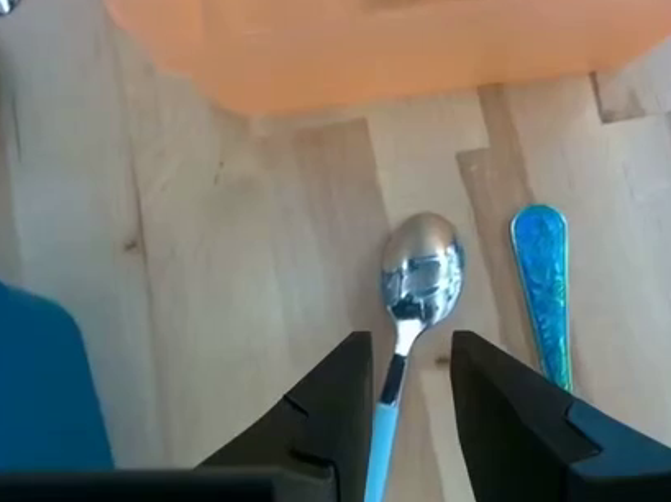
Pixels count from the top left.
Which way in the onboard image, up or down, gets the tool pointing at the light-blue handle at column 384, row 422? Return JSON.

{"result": "down"}

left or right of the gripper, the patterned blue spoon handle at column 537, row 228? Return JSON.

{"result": "right"}

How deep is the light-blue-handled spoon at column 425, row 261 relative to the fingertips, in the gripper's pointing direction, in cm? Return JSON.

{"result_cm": 8.4}

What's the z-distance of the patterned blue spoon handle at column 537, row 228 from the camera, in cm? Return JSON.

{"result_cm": 19.4}

